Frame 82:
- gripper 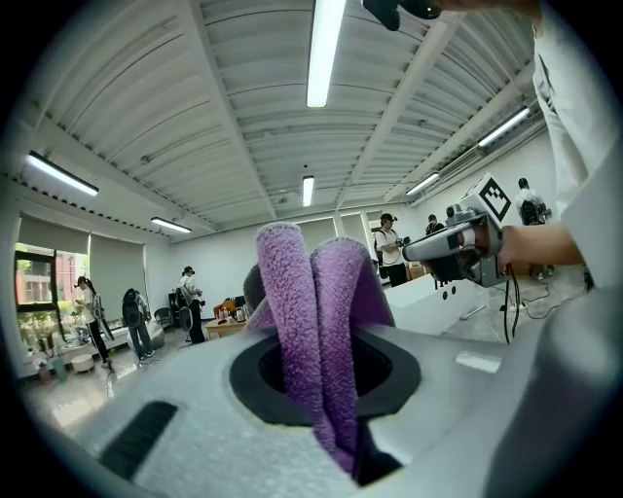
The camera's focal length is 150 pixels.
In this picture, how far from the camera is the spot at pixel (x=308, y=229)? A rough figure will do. 15 feet.
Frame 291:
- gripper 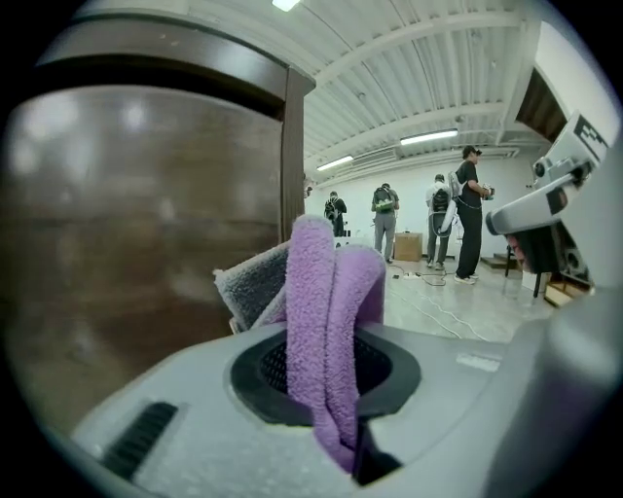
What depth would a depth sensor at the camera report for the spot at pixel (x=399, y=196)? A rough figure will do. 12 feet.
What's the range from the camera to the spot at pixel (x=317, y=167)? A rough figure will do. 13 feet.
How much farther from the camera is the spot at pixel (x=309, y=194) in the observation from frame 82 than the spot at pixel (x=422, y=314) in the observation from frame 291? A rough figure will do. 7 feet.
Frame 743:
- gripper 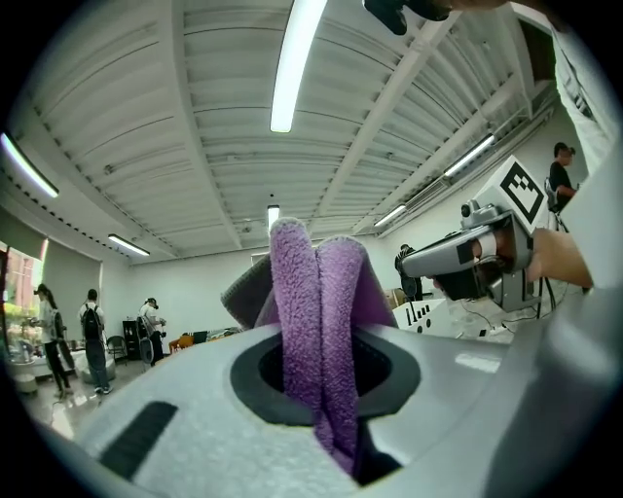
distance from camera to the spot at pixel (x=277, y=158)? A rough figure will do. 6 feet.
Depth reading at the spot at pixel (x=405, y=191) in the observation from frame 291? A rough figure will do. 12 feet.
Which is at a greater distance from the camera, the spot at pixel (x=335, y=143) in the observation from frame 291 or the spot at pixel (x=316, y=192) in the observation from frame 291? The spot at pixel (x=316, y=192) in the observation from frame 291.
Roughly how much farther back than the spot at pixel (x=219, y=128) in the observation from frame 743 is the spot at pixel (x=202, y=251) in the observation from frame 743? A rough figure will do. 8 feet.
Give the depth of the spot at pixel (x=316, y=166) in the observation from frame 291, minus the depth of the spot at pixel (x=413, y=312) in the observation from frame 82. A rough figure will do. 10 feet.
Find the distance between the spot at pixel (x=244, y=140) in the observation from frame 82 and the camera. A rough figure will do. 5 feet.
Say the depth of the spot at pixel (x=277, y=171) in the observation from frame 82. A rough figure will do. 8 feet.
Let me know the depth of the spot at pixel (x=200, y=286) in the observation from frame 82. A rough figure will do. 13 feet.
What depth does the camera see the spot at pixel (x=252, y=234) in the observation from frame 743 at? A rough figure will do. 12 feet.
